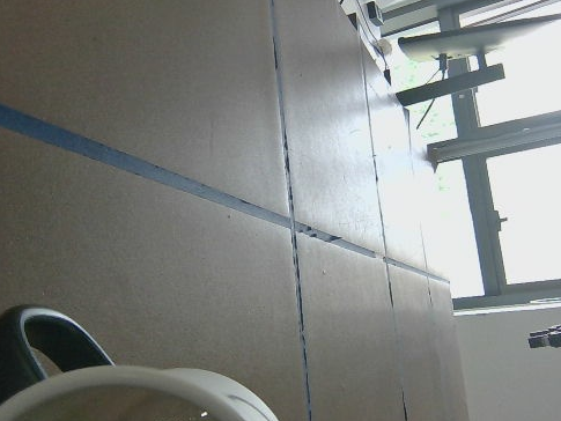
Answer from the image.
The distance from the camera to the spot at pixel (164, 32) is 14 in.
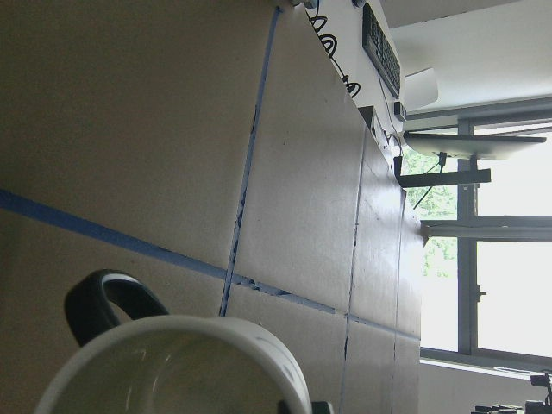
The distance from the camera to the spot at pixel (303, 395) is 6 in.
